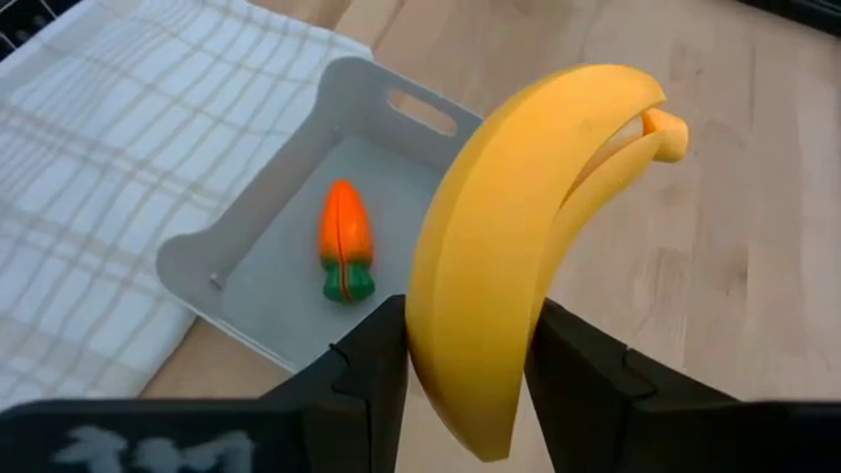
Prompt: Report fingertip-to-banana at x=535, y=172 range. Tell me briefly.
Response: About 43 mm.

